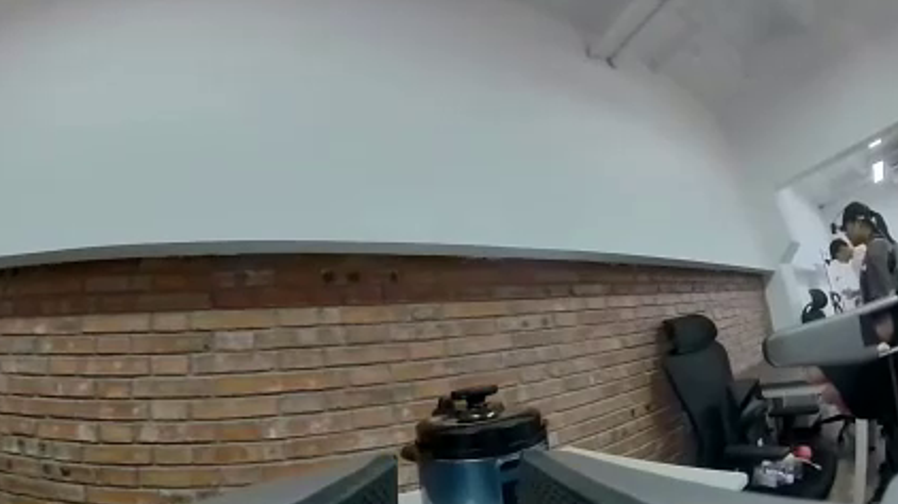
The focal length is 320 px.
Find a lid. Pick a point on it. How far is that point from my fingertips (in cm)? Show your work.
Where the fingertips would meet: at (480, 444), depth ≈ 11.0 cm
Lid: at (469, 428), depth ≈ 49.0 cm
Ahead = object depth − fingertip depth = 49.0 − 11.0 = 38.0 cm
Right of the fingertips ≈ 0.9 cm
Down from the fingertips ≈ 15.7 cm
Distance = √(ahead² + right² + down²) = √(38.0² + 0.9² + 15.7²) = 41.1 cm
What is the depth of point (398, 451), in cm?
83.3
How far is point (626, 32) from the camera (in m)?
1.503
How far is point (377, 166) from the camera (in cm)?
89.6
